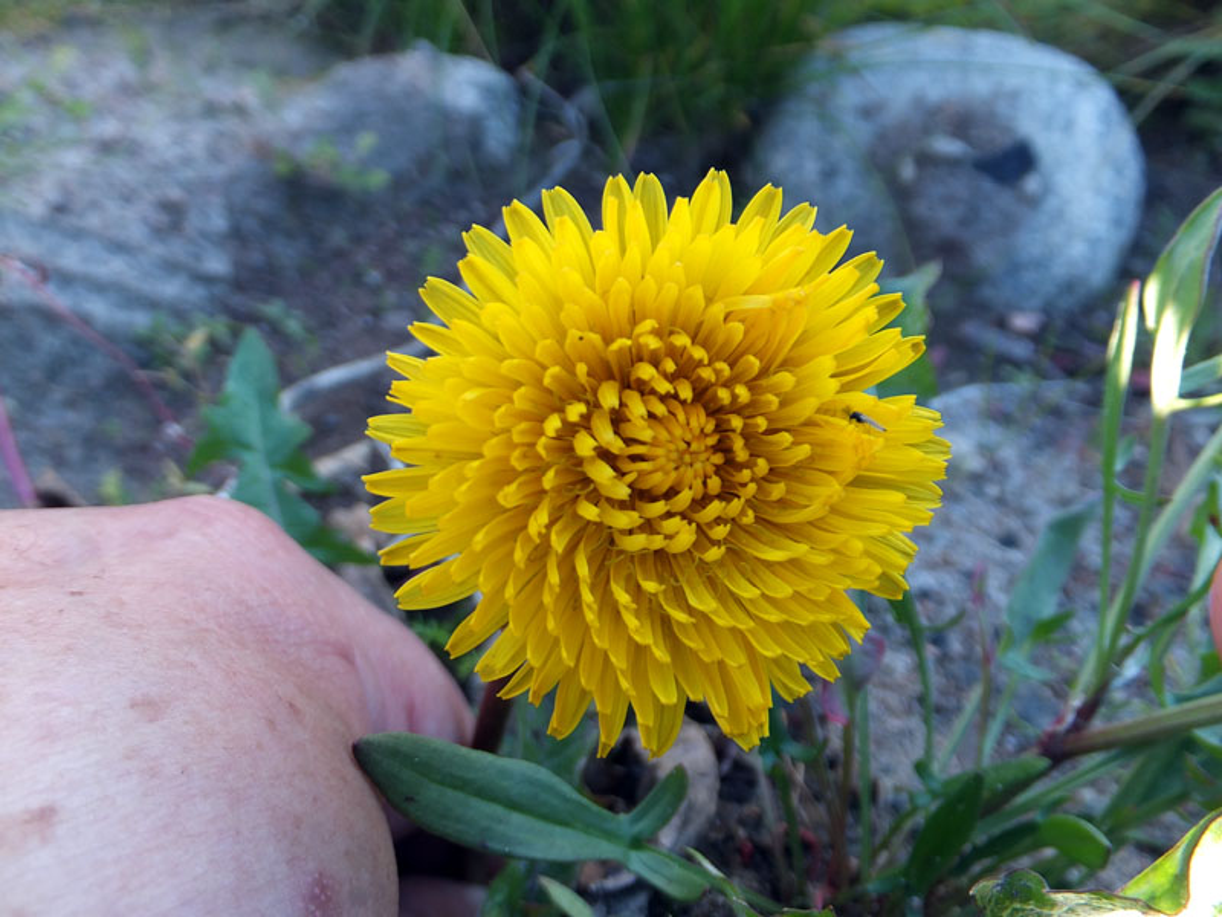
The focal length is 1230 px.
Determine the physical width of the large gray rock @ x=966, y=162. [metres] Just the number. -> 0.100
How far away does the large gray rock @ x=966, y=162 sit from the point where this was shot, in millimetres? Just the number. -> 329
